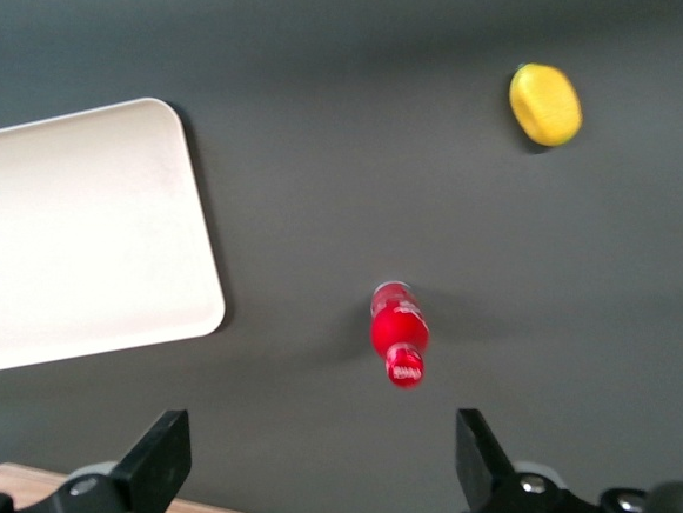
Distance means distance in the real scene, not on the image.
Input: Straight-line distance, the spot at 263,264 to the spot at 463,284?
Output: 0.224 meters.
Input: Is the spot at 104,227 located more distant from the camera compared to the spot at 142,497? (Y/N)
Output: Y.
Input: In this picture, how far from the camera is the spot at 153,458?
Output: 0.117 meters.
